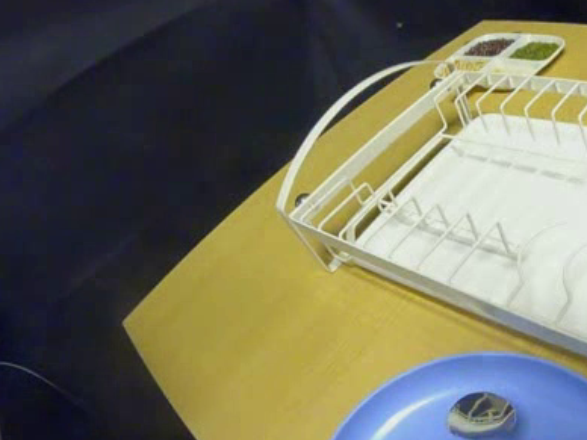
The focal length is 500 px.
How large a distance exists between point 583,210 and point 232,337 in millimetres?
332

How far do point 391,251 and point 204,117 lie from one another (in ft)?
2.044

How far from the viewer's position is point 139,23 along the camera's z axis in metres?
0.806

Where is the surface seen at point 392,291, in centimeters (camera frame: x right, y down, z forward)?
(7.8, 6.5, 38.7)

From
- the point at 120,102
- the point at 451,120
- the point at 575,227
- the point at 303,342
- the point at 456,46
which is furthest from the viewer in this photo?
the point at 120,102

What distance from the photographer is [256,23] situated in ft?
2.983

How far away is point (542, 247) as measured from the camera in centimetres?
33.5

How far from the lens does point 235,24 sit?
0.893 metres

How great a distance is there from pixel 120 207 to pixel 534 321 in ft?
2.628

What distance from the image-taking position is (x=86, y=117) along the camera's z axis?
81.6cm

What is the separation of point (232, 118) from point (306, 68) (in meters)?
0.191

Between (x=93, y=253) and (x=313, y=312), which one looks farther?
(x=93, y=253)

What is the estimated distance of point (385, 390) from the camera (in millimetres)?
283

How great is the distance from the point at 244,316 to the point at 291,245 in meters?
0.096

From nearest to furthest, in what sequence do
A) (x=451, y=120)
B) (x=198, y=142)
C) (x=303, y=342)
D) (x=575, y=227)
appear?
(x=575, y=227), (x=303, y=342), (x=451, y=120), (x=198, y=142)

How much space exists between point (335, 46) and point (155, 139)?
0.422 metres

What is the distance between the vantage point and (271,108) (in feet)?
3.208

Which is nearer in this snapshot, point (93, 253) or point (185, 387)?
point (185, 387)

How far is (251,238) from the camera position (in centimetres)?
55.7

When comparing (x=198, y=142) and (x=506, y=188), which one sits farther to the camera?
(x=198, y=142)

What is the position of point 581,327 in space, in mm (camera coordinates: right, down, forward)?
(180, 79, 269)

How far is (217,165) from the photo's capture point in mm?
959

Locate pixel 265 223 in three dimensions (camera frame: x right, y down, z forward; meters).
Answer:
(-0.032, 0.003, 0.563)
